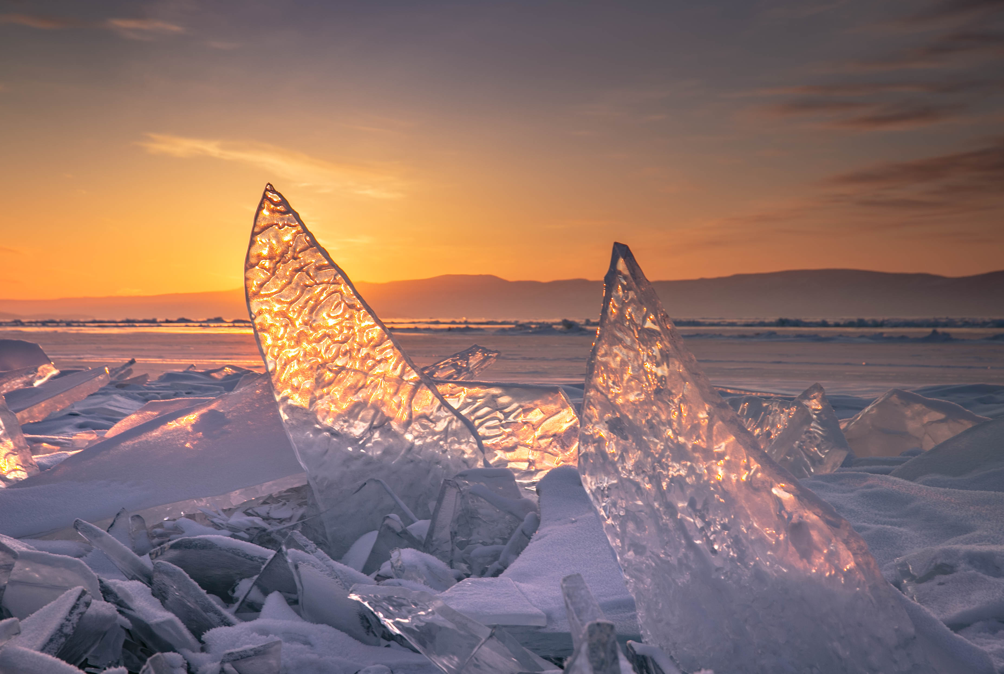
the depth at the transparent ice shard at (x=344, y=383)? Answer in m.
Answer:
1.61m
